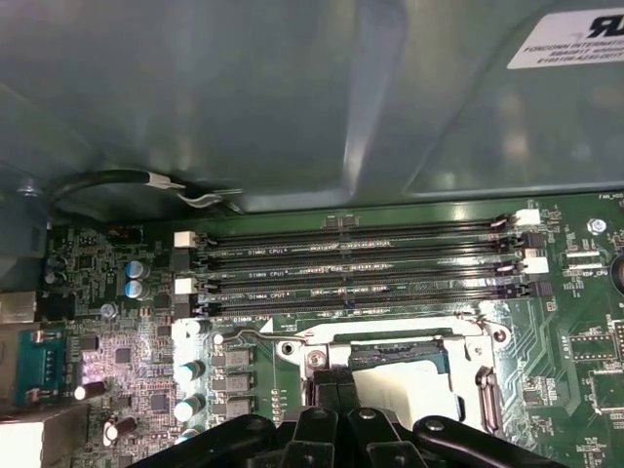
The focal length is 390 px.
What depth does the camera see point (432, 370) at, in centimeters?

approximately 16 centimeters

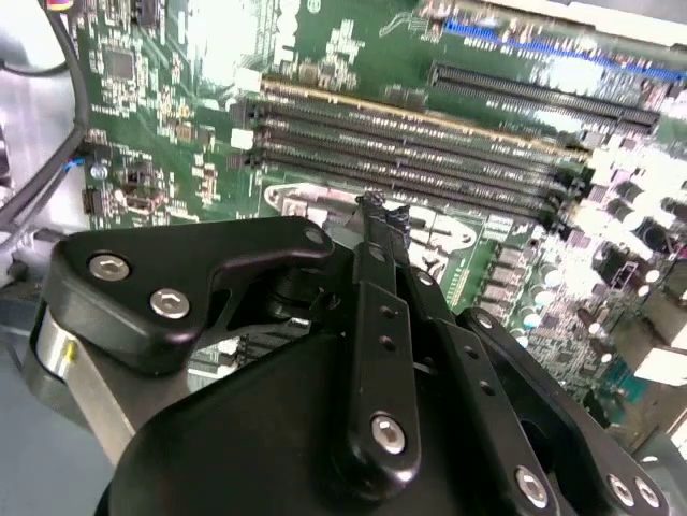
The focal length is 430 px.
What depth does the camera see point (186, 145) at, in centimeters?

approximately 20 centimeters

